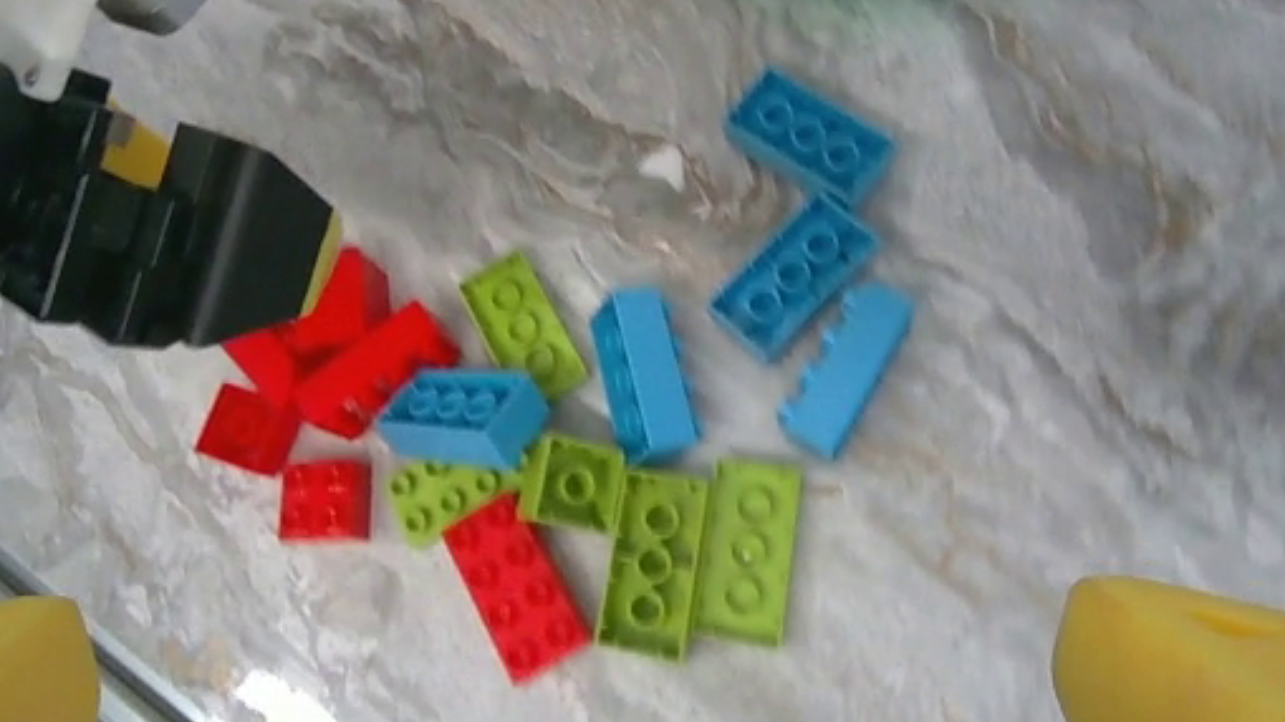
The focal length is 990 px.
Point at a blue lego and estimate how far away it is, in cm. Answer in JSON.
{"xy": [821, 415], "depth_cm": 34.7}
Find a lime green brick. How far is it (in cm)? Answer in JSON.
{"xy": [518, 324], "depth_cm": 41.2}
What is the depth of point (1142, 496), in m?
0.342
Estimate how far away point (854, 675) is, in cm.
34.5
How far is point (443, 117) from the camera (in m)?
0.468
